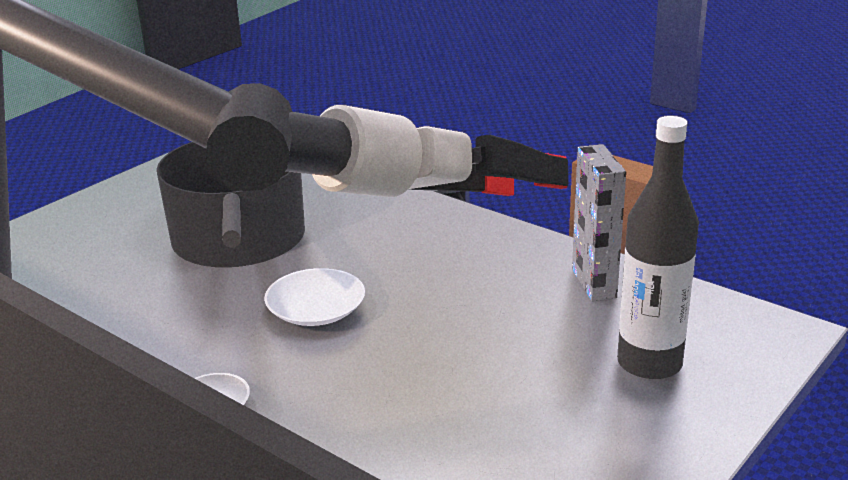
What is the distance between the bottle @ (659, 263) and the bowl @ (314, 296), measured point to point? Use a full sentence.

The vector from the bottle @ (659, 263) to the bowl @ (314, 296) has a length of 0.5 m.

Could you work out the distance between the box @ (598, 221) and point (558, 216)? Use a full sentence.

A straight line from the box @ (598, 221) to point (558, 216) would be 2.0 m long.

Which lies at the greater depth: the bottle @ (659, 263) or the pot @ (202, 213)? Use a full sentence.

Checking the bottle @ (659, 263) against the pot @ (202, 213), the farther from the camera turns out to be the pot.

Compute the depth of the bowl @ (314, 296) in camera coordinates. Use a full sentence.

The distance from the camera to the bowl @ (314, 296) is 1.4 m.

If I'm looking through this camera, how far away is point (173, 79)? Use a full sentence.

From where the picture was taken, point (173, 79) is about 0.7 m away.

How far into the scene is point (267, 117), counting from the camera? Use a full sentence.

Point (267, 117) lies at roughly 0.7 m from the camera.

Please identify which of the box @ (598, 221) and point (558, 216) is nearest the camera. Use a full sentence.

Of the box @ (598, 221) and point (558, 216), the lower depth value goes to the box @ (598, 221).

